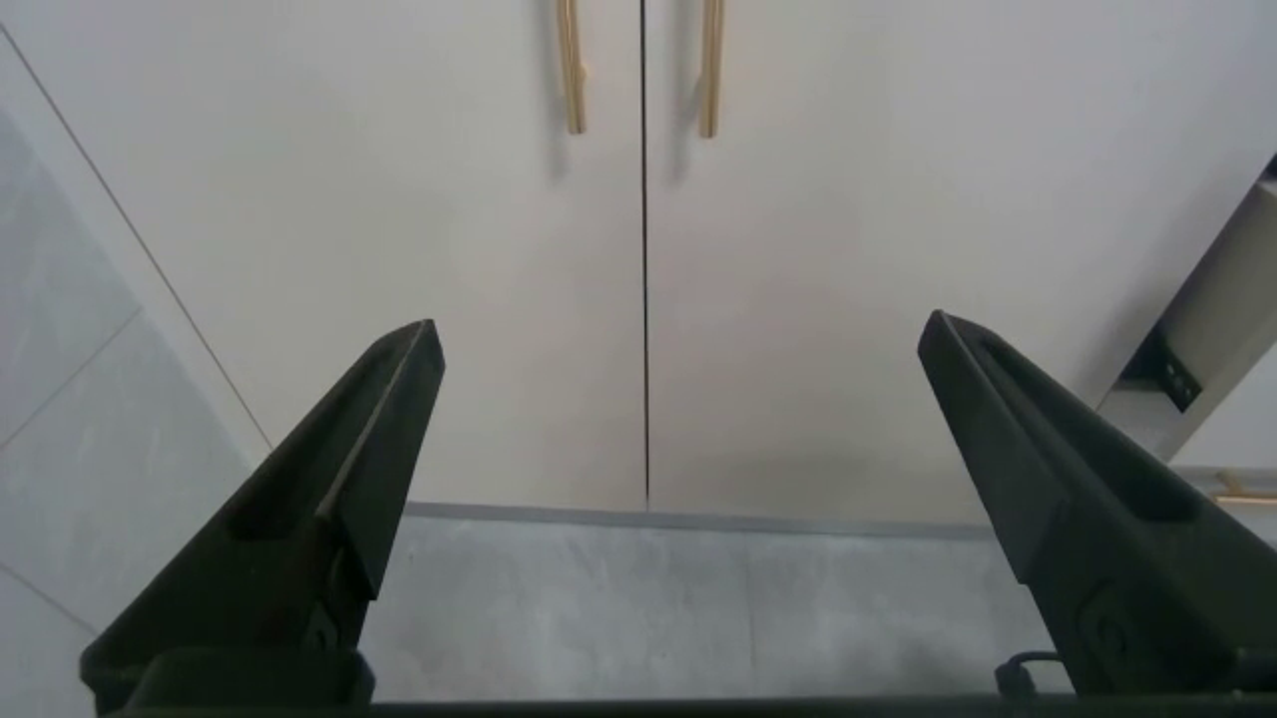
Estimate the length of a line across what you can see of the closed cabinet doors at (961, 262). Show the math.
Real span ~ 36.9 cm
Edges: (649, 262), (1196, 262)
Span in the image = 1196 - 649 = 547 px
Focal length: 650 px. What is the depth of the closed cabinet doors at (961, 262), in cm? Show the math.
Distance from the camera = focal length * real span / span in the image = 650 * 36.9 / 547 = 43.8 cm
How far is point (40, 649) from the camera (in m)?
0.46
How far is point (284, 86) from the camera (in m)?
0.38
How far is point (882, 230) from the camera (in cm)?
42.7
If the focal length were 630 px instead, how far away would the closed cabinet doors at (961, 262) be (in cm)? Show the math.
Distance from the camera = focal length * real span / span in the image = 630 * 36.9 / 547 = 42.5 cm
